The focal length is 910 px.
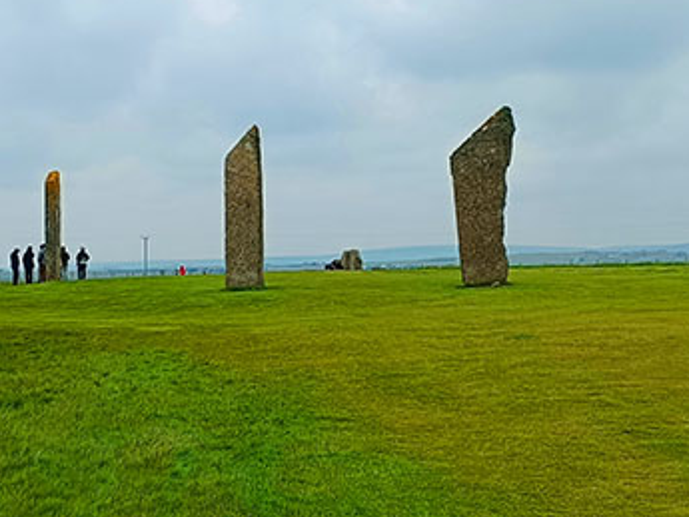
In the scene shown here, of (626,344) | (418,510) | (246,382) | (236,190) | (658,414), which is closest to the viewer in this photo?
(418,510)

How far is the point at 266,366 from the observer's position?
12.8 meters

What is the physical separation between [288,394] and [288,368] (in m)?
2.00

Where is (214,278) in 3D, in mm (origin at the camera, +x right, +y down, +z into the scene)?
(-4477, 741, 30513)

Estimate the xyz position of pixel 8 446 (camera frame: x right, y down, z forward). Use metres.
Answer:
(-2.95, 1.65, 7.64)

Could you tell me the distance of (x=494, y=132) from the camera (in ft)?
81.9

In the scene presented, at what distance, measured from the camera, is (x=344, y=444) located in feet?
26.6

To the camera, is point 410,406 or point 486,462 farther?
point 410,406

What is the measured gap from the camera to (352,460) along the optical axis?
7.53 m

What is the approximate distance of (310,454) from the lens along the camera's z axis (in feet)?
25.3

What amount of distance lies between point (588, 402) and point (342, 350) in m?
5.23

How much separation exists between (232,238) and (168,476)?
1881 cm

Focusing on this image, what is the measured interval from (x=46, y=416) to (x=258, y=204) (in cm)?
1659

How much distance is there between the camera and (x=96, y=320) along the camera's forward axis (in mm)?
20566

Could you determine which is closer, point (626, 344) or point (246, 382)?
point (246, 382)

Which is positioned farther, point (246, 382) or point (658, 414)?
point (246, 382)

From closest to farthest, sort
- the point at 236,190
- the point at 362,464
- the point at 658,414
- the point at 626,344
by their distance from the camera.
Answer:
the point at 362,464 < the point at 658,414 < the point at 626,344 < the point at 236,190

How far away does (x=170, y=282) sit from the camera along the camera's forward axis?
30.0 meters

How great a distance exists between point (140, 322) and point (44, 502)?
46.2 ft

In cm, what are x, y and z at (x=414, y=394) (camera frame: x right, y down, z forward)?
(78, 160, 1048)

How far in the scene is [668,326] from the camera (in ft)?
52.8

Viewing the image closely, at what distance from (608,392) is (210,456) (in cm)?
488

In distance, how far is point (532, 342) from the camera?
1446cm
